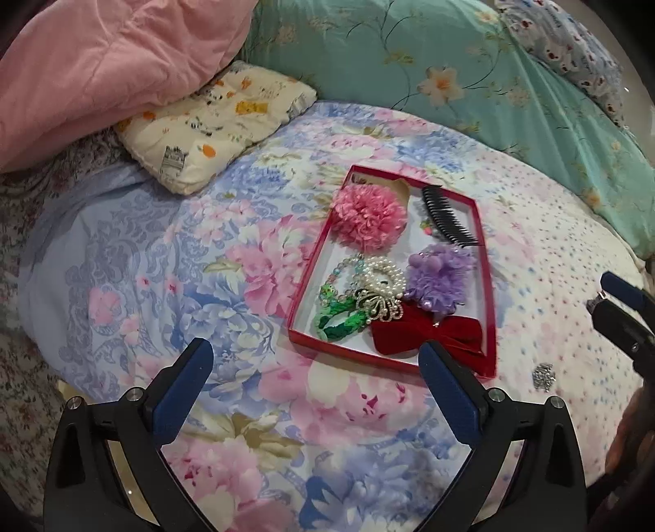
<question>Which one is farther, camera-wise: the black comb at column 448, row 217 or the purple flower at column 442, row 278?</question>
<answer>Probably the black comb.</answer>
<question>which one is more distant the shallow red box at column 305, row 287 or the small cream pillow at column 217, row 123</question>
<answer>That's the small cream pillow.</answer>
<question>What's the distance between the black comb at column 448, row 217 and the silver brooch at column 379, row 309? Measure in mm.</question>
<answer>roughly 199 millimeters</answer>
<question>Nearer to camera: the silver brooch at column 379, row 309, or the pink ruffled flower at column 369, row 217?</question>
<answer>The silver brooch, it seems.</answer>
